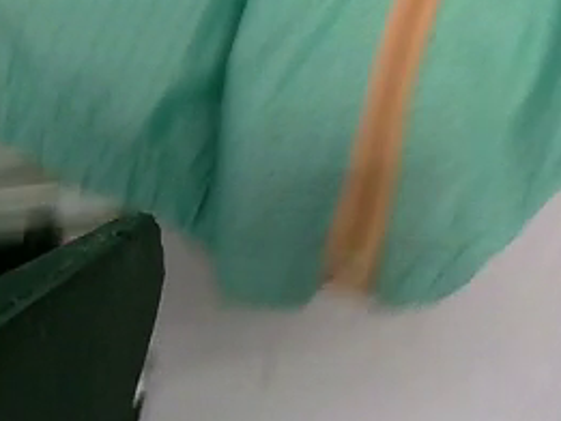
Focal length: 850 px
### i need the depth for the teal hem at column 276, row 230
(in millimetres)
260 mm.

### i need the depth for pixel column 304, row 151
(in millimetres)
241 mm.

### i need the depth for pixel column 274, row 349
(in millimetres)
324 mm.

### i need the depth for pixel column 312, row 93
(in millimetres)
240 mm.

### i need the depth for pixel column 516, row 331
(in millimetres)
340 mm.

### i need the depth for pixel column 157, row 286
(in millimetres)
158 mm.

